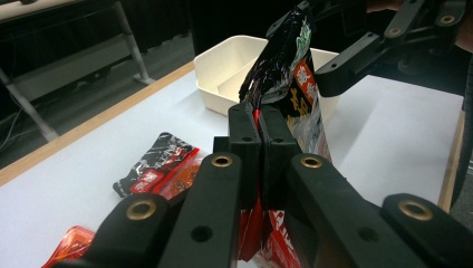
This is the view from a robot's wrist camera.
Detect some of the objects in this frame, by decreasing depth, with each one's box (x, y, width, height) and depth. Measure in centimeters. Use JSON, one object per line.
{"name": "white plastic bin", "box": [194, 36, 145, 86], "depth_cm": 47.3}
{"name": "red plastic packet", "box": [41, 226, 54, 42], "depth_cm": 28.2}

